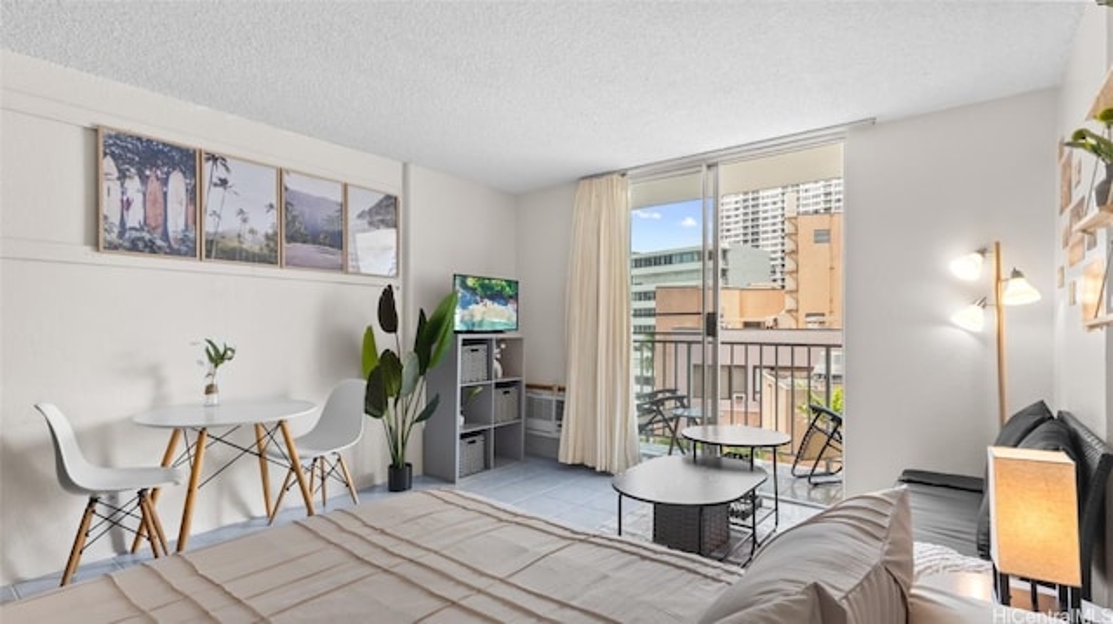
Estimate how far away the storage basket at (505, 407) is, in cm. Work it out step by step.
Endpoints: (506, 387), (506, 422)
Physical span ≈ 31.7 cm
Apparent span = 422 - 387 = 35 px
Focal length ≈ 510 px
Distance from the camera = focal length × physical span / apparent span = 510 × 31.7 / 35 = 461.9 cm
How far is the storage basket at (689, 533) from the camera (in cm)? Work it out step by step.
Endpoints: (652, 529), (729, 530)
Physical span ≈ 39.5 cm
Apparent span = √((729 - 652)² + (530 - 529)²) = 77 px
Distance from the camera = focal length × physical span / apparent span = 510 × 39.5 / 77 = 261.6 cm
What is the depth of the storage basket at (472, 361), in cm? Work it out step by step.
Endpoints: (474, 344), (474, 382)
Physical span ≈ 32.1 cm
Apparent span = 382 - 344 = 38 px
Distance from the camera = focal length × physical span / apparent span = 510 × 32.1 / 38 = 430.8 cm
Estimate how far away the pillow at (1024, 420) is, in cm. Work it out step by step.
Endpoints: (994, 445), (1047, 404)
Physical span ≈ 30.3 cm
Apparent span = √((1047 - 994)² + (445 - 404)²) = 67 px
Distance from the camera = focal length × physical span / apparent span = 510 × 30.3 / 67 = 230.6 cm
